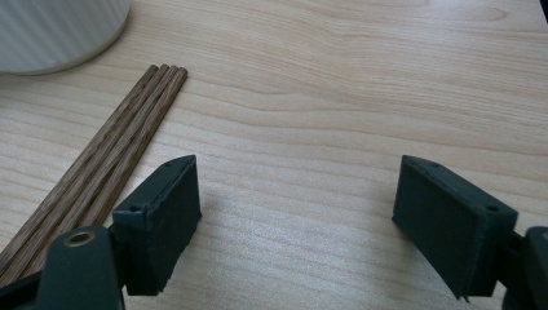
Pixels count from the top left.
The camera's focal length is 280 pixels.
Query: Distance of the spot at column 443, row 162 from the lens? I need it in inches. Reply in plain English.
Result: Looking through the camera, the spot at column 443, row 162 is about 4.5 in away.
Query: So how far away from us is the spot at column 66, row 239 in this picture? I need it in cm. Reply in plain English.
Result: Measured from the camera, the spot at column 66, row 239 is 5.9 cm away.
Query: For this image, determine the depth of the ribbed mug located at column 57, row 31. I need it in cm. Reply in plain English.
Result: The depth of the ribbed mug located at column 57, row 31 is 12.4 cm.
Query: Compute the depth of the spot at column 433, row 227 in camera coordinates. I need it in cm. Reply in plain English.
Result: The depth of the spot at column 433, row 227 is 7.3 cm.
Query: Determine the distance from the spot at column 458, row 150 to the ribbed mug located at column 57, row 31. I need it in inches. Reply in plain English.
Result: The vector from the spot at column 458, row 150 to the ribbed mug located at column 57, row 31 has a length of 7.2 in.
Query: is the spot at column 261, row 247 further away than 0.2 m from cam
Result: No
